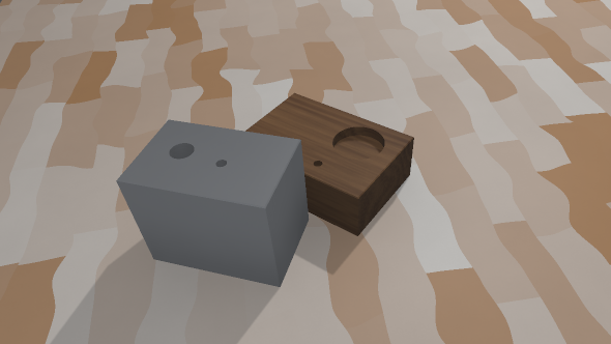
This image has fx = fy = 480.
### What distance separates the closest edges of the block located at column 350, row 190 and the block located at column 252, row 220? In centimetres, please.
0.4

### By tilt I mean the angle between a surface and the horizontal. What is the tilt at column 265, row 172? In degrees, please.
0

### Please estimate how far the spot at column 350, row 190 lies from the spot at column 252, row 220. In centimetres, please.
5.7

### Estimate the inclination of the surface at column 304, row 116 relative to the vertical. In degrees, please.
90

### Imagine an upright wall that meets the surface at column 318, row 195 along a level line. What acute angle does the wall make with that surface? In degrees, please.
0

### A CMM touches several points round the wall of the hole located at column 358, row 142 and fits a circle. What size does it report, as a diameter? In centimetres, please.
2.8

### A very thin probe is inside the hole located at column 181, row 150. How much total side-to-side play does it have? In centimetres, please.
1.1

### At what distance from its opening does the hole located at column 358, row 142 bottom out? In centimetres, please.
0.6

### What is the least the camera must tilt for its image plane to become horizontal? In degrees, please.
49

